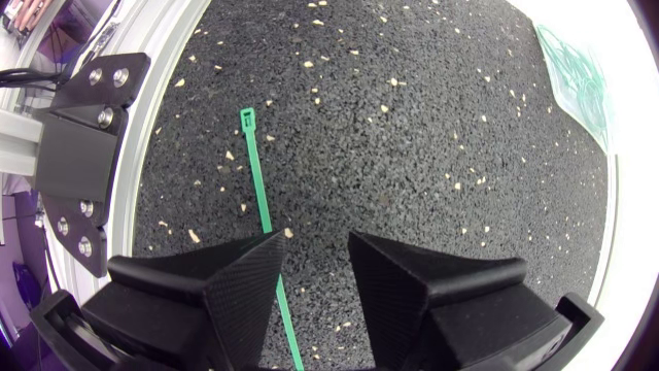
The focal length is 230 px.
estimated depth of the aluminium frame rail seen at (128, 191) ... 12 cm
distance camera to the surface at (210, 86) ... 14 cm
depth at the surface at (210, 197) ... 13 cm
